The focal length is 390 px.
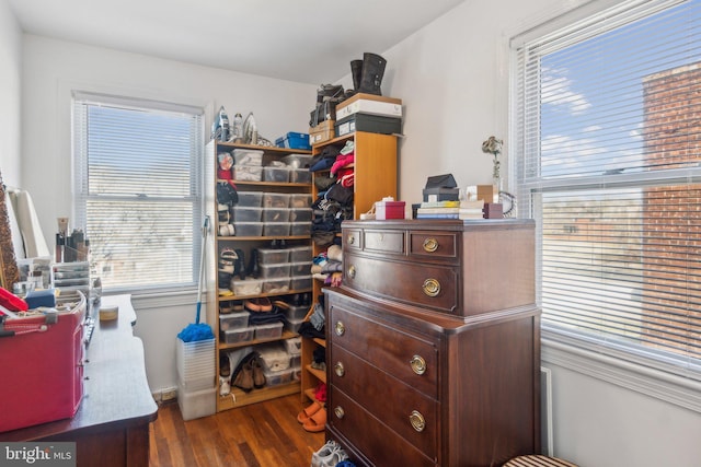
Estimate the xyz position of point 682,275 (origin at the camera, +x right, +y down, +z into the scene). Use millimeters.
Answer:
(1127, 141, 1307)

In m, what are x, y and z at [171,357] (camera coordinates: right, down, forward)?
(-1.40, 0.97, 3.01)

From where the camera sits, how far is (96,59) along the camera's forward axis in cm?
271

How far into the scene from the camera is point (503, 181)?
1875 millimetres

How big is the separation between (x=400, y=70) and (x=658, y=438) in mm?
2317

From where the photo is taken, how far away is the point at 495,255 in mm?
1454

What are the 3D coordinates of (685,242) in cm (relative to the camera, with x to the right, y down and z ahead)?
(113, 3, 130)

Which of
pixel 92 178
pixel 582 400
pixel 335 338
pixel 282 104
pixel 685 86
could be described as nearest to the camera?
pixel 685 86

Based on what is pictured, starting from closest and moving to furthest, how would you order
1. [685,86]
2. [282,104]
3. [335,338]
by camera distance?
1. [685,86]
2. [335,338]
3. [282,104]

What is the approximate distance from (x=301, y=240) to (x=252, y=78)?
143cm

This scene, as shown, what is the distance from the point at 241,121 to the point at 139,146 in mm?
789

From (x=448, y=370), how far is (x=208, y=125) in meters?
2.67

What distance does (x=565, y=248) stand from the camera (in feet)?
5.47

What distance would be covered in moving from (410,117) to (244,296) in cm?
177

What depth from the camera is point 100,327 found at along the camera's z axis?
1847mm

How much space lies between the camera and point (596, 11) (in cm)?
151

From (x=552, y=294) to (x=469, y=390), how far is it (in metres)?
0.65

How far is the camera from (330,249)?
274cm

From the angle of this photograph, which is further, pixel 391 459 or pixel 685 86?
pixel 391 459

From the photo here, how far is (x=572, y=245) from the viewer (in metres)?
1.64

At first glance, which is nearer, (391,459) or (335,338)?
(391,459)

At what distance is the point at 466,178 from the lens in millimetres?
2076

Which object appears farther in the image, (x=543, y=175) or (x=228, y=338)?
(x=228, y=338)
